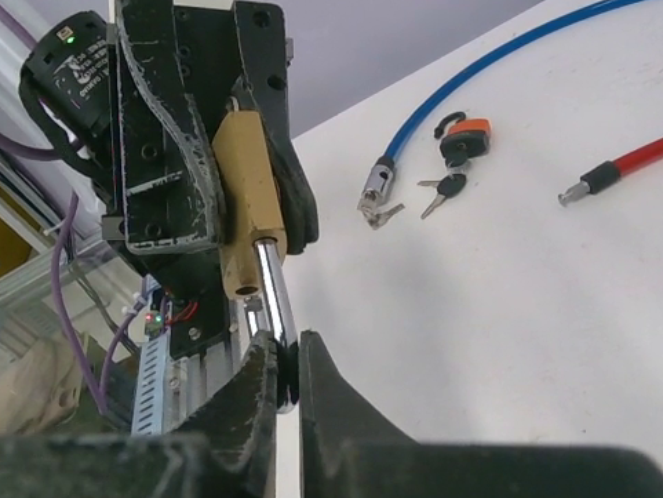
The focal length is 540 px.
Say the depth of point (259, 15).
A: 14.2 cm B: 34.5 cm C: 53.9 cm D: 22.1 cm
D
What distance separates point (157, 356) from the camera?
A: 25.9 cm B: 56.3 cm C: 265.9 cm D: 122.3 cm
B
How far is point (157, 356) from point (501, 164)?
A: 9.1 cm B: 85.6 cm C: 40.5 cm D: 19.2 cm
C
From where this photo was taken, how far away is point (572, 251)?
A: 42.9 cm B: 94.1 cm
A
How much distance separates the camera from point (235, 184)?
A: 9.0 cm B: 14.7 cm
B
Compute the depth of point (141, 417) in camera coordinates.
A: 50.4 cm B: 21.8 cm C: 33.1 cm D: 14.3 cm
A
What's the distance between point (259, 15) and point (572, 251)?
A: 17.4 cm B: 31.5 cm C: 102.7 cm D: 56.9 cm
B
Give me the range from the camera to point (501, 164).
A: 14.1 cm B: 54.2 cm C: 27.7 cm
B
